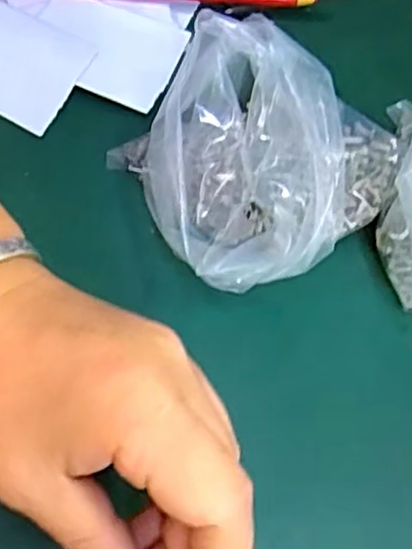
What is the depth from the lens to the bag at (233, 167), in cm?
28.6
